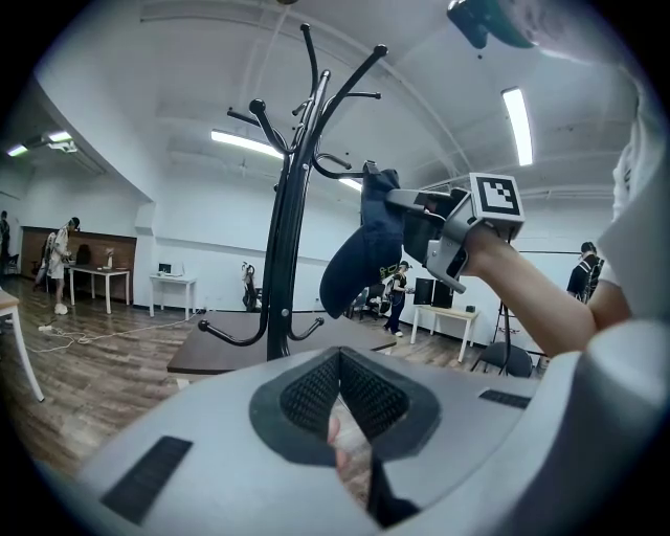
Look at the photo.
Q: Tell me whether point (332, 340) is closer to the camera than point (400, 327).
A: yes
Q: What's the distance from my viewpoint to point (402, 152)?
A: about 2.33 meters
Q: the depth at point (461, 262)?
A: about 0.17 meters
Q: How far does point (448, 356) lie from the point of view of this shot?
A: about 2.02 meters
